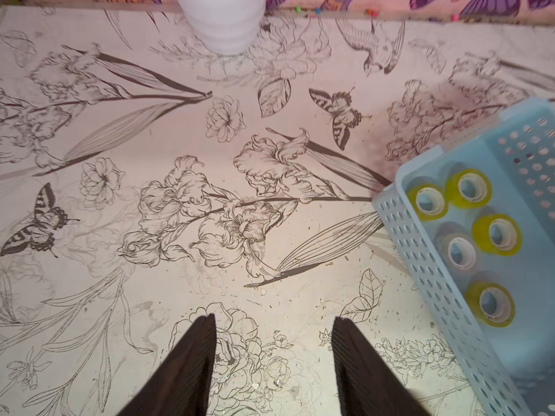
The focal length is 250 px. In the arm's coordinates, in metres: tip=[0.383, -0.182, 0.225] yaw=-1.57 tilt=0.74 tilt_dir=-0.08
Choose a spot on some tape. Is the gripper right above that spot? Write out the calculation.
Tape: pixel (495, 229)
Spot straight below the gripper: (264, 285)
Gap right in the picture ≈ 0.304 m
Gap up in the picture ≈ 0.062 m
Picture right, in the arm's axes = (cos(yaw), sin(yaw)) = (cos(-1.57), sin(-1.57)) = (0.001, -1.000)
Picture up, in the arm's axes = (-sin(yaw), cos(yaw)) = (1.000, 0.001)
Move = gap right × picture right + gap up × picture up = 0.304 × (0.001, -1.000) + 0.062 × (1.000, 0.001) = (0.062, -0.304) m
Target = tip + move = (0.383, -0.182) + (0.062, -0.304) = (0.445, -0.486) m
Distance to move = √(0.062² + (-0.304)²) = 0.310 m
Lined up (within 0.02 m)? 0.310 ≥ 0.02, so no
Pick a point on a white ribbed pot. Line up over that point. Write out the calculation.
White ribbed pot: pixel (224, 7)
Spot straight below the gripper: (264, 285)
Gap right in the picture ≈ -0.047 m
Gap up in the picture ≈ 0.284 m
Picture right, in the arm's axes = (cos(yaw), sin(yaw)) = (cos(-1.57), sin(-1.57)) = (0.001, -1.000)
Picture up, in the arm's axes = (-sin(yaw), cos(yaw)) = (1.000, 0.001)
Move = gap right × picture right + gap up × picture up = -0.047 × (0.001, -1.000) + 0.284 × (1.000, 0.001) = (0.284, 0.047) m
Target = tip + move = (0.383, -0.182) + (0.284, 0.047) = (0.667, -0.135) m
Distance to move = √(0.284² + 0.047²) = 0.288 m
Lined up before moving (within 0.02 m)? 0.288 ≥ 0.02, so no
